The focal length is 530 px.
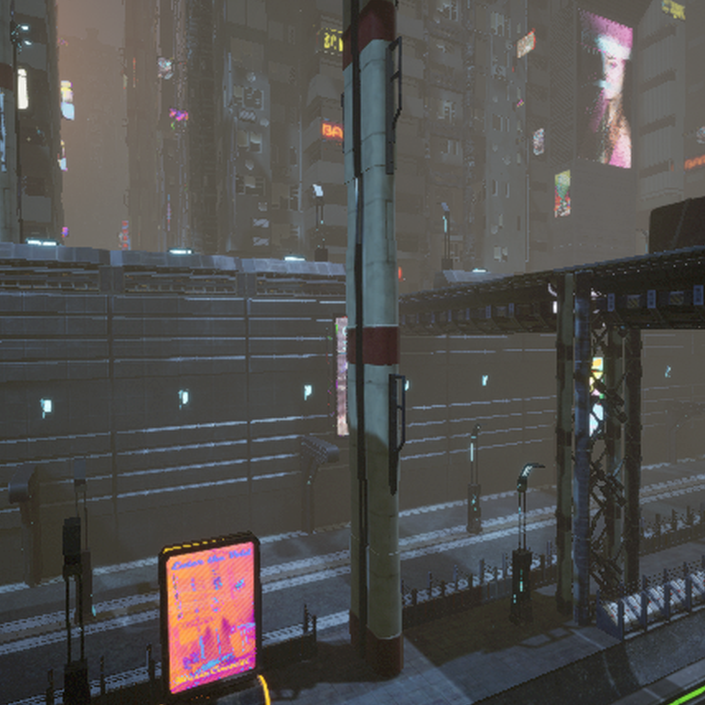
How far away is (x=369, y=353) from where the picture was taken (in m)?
15.2

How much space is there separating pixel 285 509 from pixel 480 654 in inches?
526

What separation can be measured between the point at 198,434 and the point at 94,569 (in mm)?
7126

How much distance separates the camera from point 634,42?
179ft

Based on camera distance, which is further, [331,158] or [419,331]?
[331,158]

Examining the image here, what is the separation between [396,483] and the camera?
48.5 feet

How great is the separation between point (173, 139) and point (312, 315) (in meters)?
42.6

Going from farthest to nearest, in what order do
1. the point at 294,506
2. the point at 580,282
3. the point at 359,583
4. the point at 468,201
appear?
the point at 468,201
the point at 294,506
the point at 580,282
the point at 359,583

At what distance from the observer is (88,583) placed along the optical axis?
18.8m

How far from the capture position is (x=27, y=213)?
105 feet

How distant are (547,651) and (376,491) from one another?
7.71 metres

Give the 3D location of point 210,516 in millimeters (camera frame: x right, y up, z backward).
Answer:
(-6851, -7926, -25527)

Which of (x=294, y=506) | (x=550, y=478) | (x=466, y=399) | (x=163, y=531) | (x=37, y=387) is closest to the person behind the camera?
(x=37, y=387)

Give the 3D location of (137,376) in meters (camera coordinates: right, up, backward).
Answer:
(-9.59, -1.09, -23.88)

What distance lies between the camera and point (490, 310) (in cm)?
2135

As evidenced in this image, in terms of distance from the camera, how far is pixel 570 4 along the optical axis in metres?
50.9

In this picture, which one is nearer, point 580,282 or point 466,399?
point 580,282

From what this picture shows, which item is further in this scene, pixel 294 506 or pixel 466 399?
pixel 466 399

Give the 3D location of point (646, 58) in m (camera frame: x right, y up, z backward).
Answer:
(41.36, 41.26, -73.46)

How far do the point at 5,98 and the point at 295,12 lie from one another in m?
24.1

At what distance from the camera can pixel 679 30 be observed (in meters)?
70.9

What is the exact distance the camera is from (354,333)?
16032 mm

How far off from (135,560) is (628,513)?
20769mm
